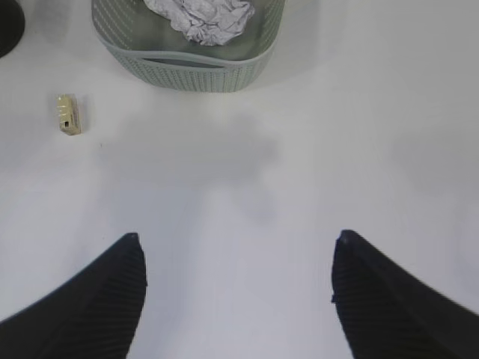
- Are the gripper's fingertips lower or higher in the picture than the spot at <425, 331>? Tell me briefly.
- The gripper's fingertips are higher in the picture.
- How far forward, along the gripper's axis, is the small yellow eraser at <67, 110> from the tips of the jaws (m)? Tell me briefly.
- Approximately 0.232 m.
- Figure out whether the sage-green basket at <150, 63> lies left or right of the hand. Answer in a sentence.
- The answer is left.
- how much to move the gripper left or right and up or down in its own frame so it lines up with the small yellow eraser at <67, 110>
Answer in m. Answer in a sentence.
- The gripper should go 0.150 m to the left and 0.020 m down.
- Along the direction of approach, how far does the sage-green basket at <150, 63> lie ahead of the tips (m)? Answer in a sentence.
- It's 0.196 m.
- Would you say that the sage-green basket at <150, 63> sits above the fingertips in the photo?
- Yes.
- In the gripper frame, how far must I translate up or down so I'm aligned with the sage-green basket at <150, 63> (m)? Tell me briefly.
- Estimate: 0.027 m up.
